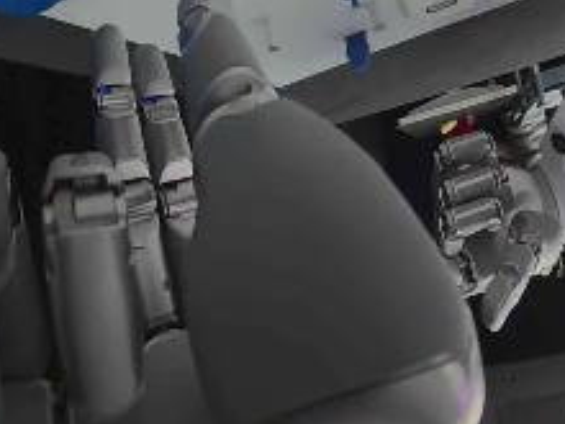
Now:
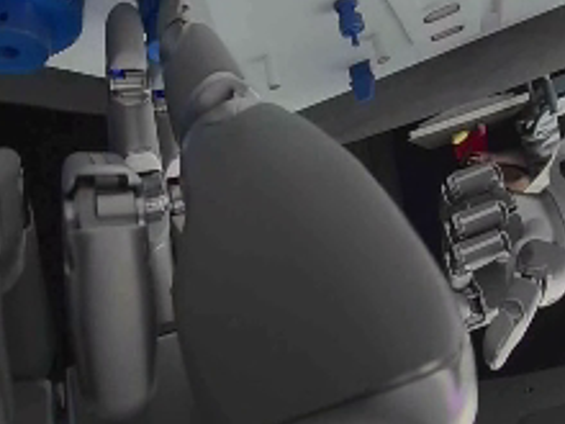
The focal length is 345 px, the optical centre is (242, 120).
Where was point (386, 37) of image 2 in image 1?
[383, 5]
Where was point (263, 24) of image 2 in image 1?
out of view
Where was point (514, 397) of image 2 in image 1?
[496, 385]
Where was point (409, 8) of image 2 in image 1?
out of view
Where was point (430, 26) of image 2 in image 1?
out of view
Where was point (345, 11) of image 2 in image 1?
out of view
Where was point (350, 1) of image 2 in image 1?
out of view
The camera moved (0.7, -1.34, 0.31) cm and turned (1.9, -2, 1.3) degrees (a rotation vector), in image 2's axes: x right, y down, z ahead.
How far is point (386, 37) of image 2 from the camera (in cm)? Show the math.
Match in image 1: (383, 5)
Lens distortion: too large to triangulate
Depth by eye: about 21.3 cm
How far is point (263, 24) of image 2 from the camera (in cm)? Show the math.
Match in image 1: out of view, so can't triangulate
Depth by eye: about 17.3 cm
